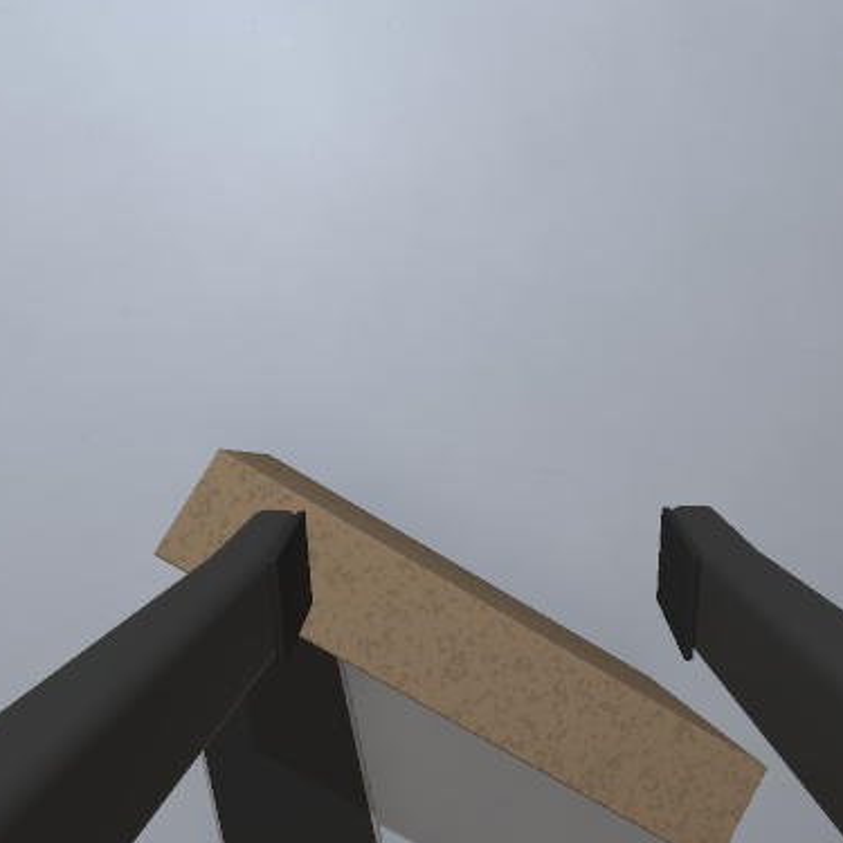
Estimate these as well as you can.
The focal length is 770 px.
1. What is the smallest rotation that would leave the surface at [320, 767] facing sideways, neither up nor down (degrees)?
90°
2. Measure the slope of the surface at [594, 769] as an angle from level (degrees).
0°
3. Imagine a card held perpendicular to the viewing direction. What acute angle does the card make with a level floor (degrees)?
5°
